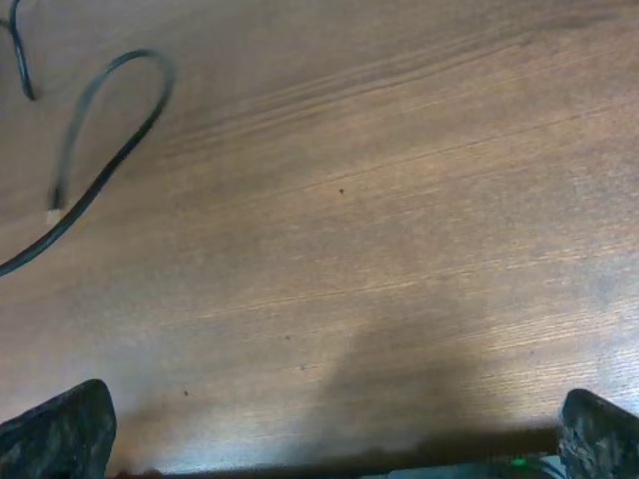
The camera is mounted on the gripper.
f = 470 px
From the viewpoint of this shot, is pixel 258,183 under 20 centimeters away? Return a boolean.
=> False
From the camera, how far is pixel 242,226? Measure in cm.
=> 46.2 centimeters.
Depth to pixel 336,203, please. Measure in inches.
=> 16.9 inches.
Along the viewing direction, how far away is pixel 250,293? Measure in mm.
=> 449 millimeters.
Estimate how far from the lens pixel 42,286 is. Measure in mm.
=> 552 millimeters.
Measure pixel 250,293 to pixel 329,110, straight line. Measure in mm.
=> 191 millimeters.
